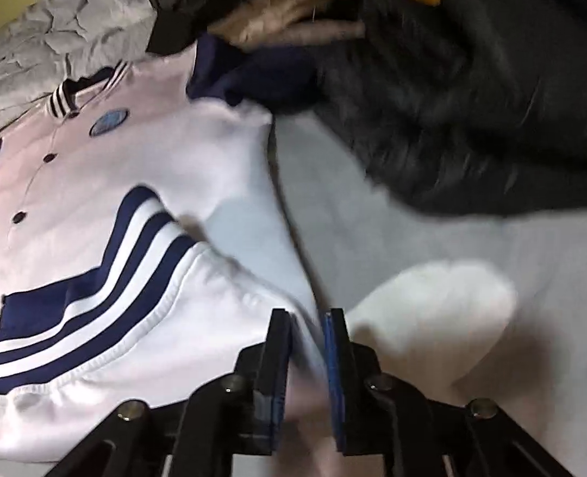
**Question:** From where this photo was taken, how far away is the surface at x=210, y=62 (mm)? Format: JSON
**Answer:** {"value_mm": 387}

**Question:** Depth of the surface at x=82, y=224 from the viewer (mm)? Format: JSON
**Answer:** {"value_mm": 241}

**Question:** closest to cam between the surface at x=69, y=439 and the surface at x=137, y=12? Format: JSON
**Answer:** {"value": "surface at x=69, y=439"}

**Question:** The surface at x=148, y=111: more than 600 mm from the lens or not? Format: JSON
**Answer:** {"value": false}

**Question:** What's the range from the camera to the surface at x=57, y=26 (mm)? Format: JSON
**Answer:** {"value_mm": 615}

